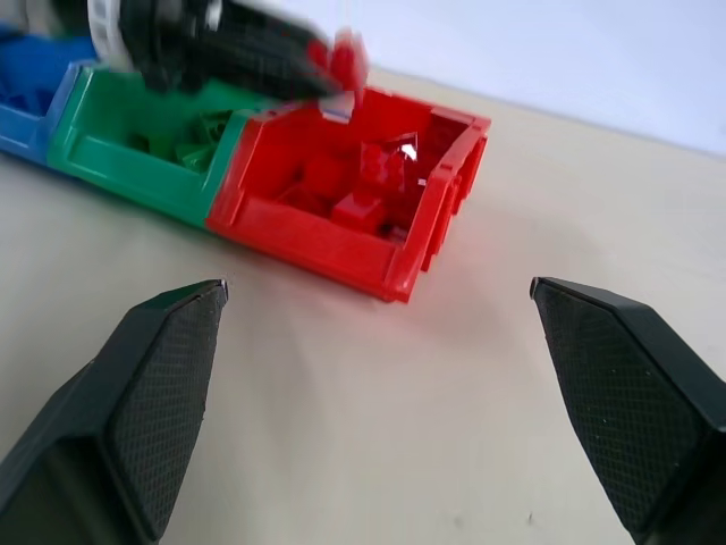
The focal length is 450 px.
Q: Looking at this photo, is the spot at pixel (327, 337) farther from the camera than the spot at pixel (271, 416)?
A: Yep.
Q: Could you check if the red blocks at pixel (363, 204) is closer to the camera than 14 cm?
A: Nope.
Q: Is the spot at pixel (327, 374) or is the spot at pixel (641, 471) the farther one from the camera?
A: spot at pixel (327, 374)
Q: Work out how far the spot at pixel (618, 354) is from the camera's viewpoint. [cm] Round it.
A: 7
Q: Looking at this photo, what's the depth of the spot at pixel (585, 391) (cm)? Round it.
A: 8
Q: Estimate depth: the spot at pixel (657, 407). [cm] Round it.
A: 6
